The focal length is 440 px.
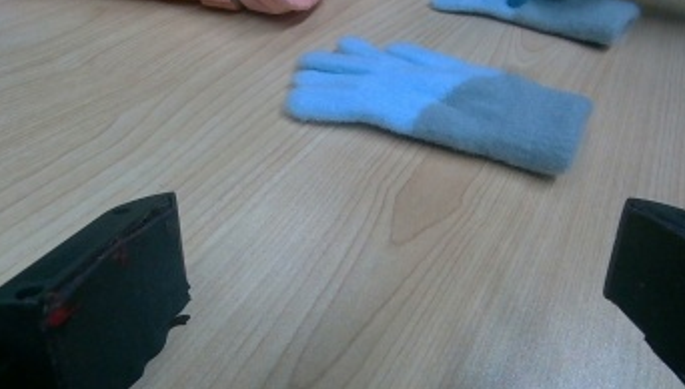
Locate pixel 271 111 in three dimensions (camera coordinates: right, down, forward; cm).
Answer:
(-3.2, -3.8, 20.0)

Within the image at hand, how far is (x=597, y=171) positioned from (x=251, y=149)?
0.489 feet

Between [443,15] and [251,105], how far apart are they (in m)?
0.155

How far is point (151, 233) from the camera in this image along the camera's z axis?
0.079 meters

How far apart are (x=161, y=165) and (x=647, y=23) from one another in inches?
13.15

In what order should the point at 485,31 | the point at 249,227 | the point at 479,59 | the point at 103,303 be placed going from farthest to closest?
1. the point at 485,31
2. the point at 479,59
3. the point at 249,227
4. the point at 103,303

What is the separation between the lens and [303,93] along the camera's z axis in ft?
0.653

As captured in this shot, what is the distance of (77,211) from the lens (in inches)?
6.02

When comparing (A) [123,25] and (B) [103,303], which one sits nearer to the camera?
(B) [103,303]

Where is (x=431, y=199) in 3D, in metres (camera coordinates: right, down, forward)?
(0.035, 0.002, 0.168)

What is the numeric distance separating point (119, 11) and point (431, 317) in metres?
0.249

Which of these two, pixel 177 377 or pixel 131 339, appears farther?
pixel 177 377

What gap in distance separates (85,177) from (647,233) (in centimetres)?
17.5

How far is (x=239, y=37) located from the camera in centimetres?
24.6

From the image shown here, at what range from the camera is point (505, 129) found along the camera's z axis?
0.179 meters

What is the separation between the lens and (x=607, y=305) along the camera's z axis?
0.139 m

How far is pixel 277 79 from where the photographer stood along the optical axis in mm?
219

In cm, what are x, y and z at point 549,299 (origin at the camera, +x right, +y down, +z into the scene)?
(6.8, 3.4, 13.9)

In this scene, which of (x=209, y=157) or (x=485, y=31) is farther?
(x=485, y=31)

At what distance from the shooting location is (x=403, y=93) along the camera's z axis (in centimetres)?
19.7

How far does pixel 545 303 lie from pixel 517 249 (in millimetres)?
22

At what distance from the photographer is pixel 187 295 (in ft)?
0.301

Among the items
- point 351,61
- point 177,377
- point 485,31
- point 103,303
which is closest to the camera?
point 103,303
